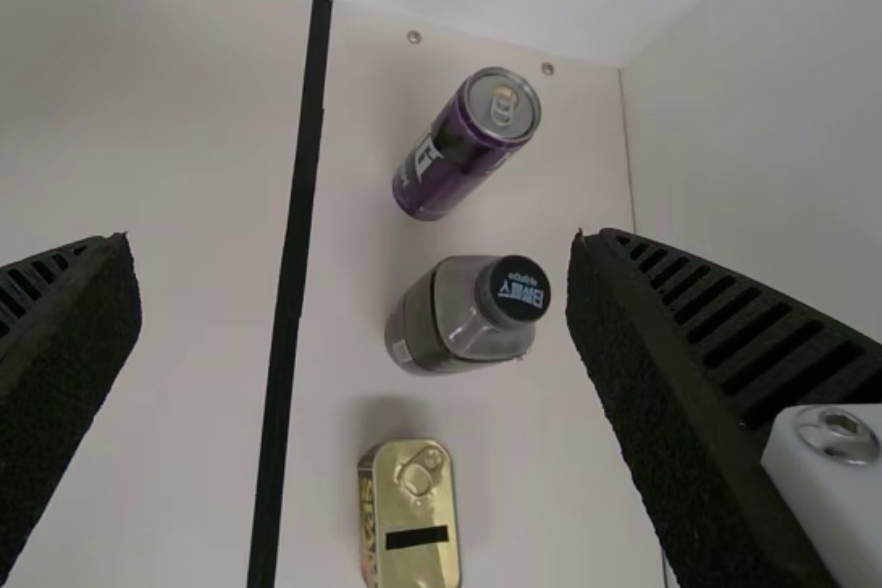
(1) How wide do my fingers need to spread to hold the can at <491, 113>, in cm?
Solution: Roughly 5.3 centimeters.
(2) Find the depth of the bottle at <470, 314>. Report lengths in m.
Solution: Roughly 0.365 meters.
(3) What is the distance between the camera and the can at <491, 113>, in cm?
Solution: Roughly 40.3 centimeters.
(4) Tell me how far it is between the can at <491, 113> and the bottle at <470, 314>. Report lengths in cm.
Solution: Roughly 12.8 centimeters.
